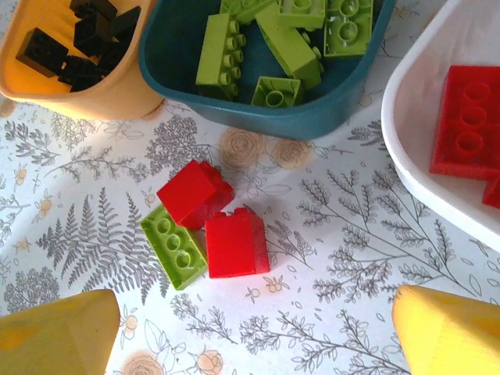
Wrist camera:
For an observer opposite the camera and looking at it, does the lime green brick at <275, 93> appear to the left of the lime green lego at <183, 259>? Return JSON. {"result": "yes"}
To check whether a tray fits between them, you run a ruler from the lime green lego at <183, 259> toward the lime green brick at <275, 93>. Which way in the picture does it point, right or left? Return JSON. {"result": "right"}
